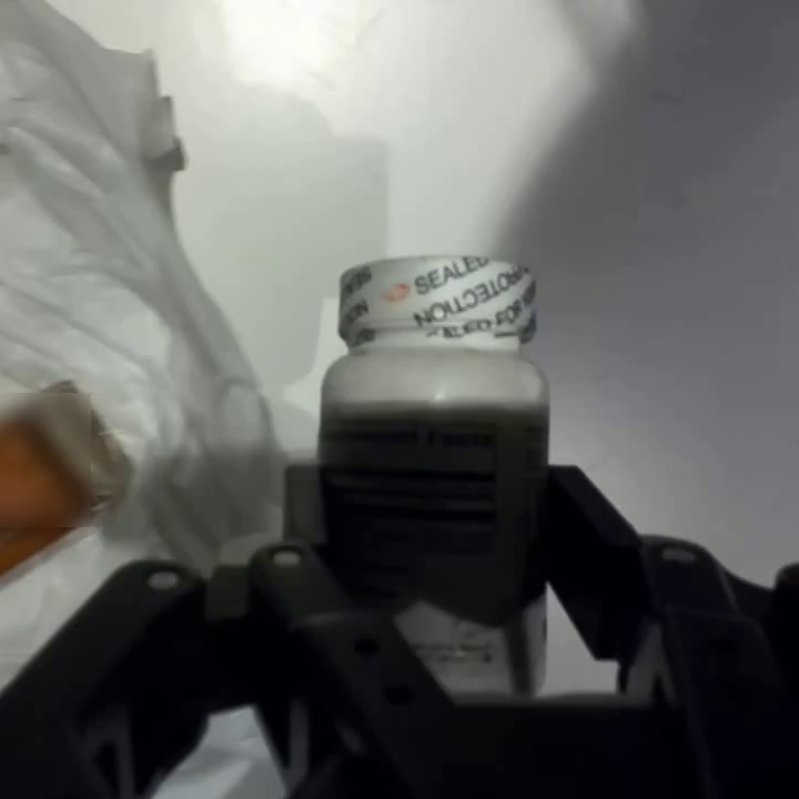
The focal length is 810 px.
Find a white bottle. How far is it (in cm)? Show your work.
Position in the image: (433, 436)
Edges: (322, 472), (544, 476)
Apparent size = sqrt((544 - 322)^2 + (476 - 472)^2) = 222 px
Physical size: about 4.2 cm
Distance = focal length * physical size / apparent size = 810 * 4.2 / 222 = 15.3 cm
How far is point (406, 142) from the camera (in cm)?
28.0
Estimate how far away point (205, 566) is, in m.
0.27
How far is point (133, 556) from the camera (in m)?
0.30
